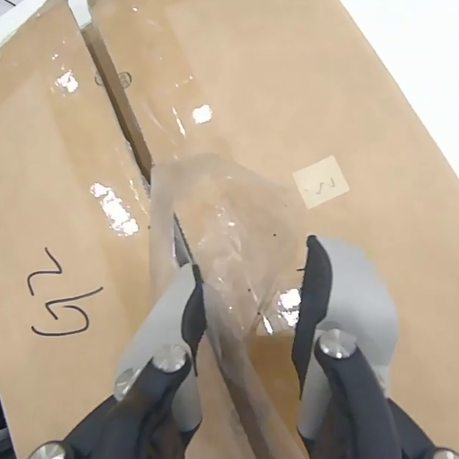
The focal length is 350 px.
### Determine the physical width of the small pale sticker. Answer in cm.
2.1 cm

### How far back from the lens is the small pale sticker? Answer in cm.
15.3 cm

